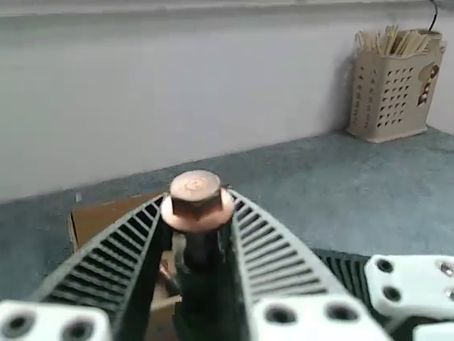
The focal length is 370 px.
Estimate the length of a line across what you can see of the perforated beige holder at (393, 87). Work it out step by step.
True size ≈ 15.2 cm
Edges: (353, 83), (432, 91)
Apparent size = √((432 − 353)² + (91 − 83)²) = 79 px
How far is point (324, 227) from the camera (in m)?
0.436
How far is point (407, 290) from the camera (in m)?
0.120
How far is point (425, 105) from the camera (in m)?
0.685
